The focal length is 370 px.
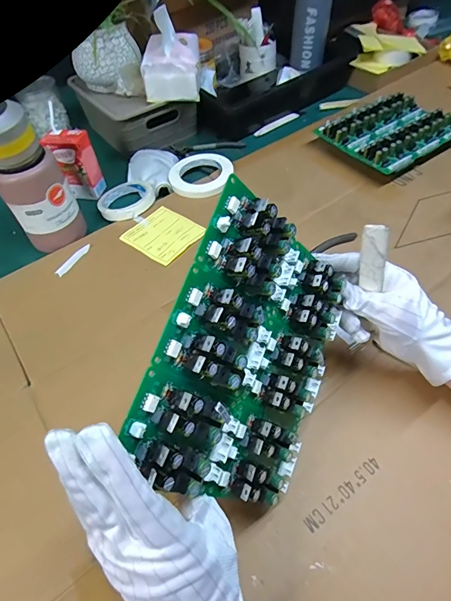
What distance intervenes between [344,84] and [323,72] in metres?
0.07

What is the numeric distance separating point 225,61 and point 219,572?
0.97 m

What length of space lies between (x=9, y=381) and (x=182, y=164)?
44.2cm

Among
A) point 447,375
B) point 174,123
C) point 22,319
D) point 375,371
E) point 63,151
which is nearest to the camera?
point 447,375

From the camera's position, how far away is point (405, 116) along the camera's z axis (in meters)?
0.69

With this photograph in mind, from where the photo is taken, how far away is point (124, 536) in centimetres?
20.8

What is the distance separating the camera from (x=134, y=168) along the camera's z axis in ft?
2.21

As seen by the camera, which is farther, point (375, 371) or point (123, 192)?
point (123, 192)

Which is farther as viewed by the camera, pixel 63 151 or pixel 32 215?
pixel 63 151

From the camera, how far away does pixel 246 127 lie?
30.15 inches

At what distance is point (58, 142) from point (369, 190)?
20.28 inches

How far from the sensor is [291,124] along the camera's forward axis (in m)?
0.78

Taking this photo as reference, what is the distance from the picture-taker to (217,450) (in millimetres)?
268

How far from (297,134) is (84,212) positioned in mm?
409

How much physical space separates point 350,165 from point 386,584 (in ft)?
1.97

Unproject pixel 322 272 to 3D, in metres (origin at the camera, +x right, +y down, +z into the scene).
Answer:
(0.082, -0.024, 0.315)

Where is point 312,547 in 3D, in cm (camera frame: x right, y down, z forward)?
(7.4, 21.0, 31.5)

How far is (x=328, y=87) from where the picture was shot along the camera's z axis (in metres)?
0.83

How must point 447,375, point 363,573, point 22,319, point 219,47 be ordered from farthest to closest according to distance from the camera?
point 219,47
point 22,319
point 447,375
point 363,573

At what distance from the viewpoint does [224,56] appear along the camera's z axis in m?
0.87

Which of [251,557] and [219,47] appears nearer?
[251,557]

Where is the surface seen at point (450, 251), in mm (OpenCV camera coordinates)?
(314, -69, 515)

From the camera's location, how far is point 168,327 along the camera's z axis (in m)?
0.23
